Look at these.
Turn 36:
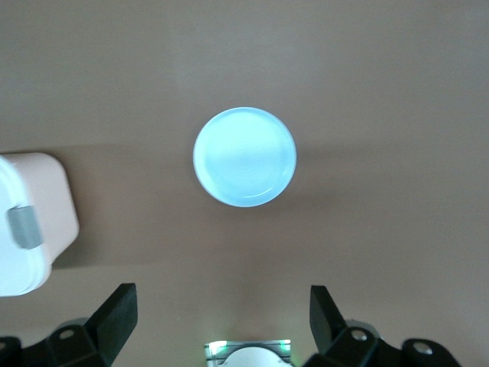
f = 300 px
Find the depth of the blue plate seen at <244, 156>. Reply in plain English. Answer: Along the camera's viewing axis, the blue plate seen at <244, 156> is 0.549m out.
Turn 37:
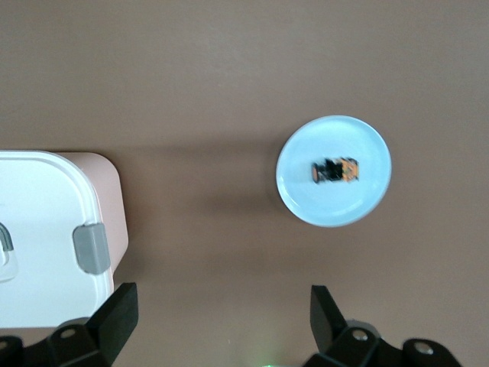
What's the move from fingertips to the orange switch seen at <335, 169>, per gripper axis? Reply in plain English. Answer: My fingers reach the orange switch seen at <335, 169> once I move 0.154m to the right, 0.049m up and 0.306m forward.
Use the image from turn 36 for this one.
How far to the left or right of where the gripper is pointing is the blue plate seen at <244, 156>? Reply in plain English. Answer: The off-center distance of the blue plate seen at <244, 156> from the gripper centerline is 0.012m to the right.
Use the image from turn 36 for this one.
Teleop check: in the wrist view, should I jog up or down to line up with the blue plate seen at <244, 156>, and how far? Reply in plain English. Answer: In the wrist camera image, the vertical offset of the blue plate seen at <244, 156> from the gripper's pointing line is 0.067m up.
